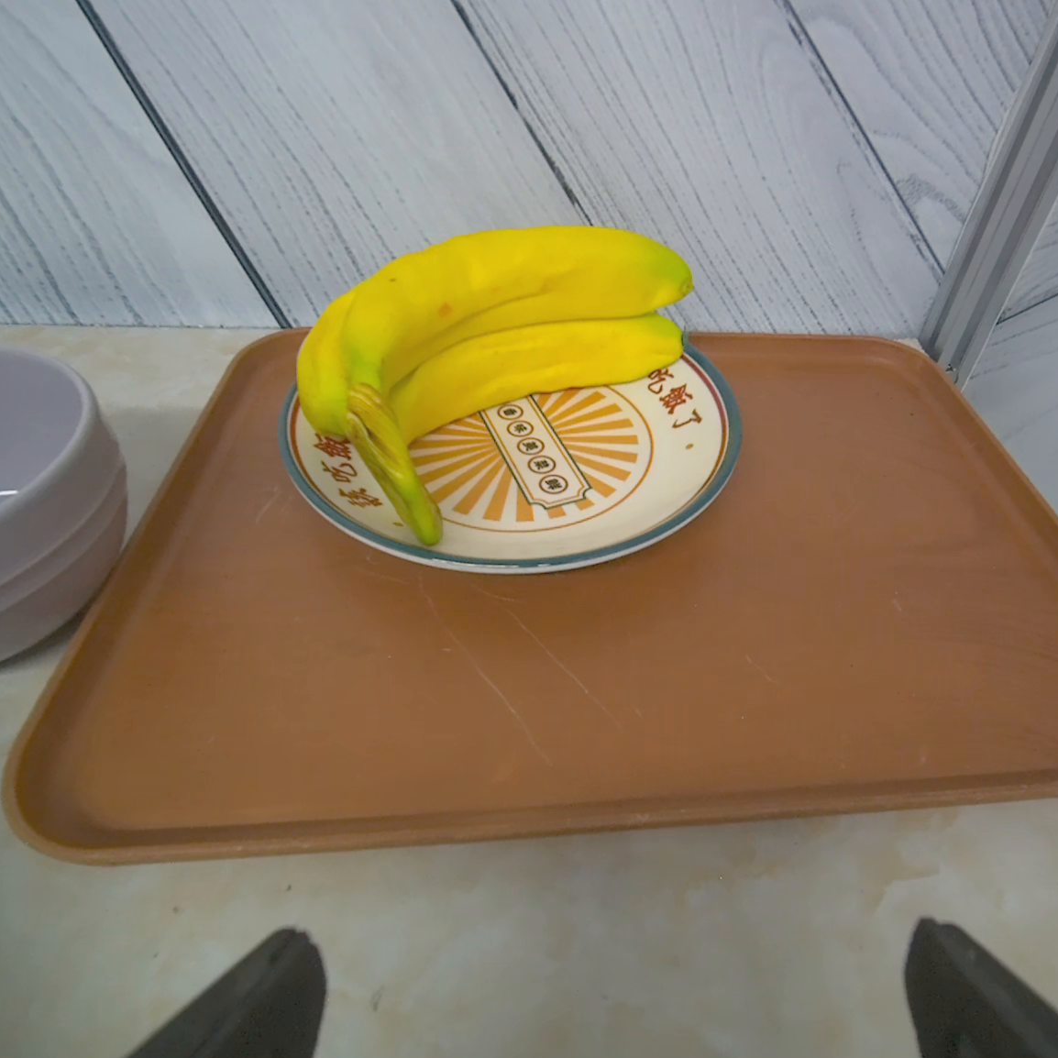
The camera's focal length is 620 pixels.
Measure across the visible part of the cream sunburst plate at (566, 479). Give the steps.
Physical size ≈ 17.0 cm
Opposite edges: (301, 494), (738, 444)
Apparent size = sqrt((738 - 301)^2 + (494 - 444)^2) = 440 px
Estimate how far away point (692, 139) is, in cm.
34.2
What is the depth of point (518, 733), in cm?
19.7
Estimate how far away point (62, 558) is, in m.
0.185
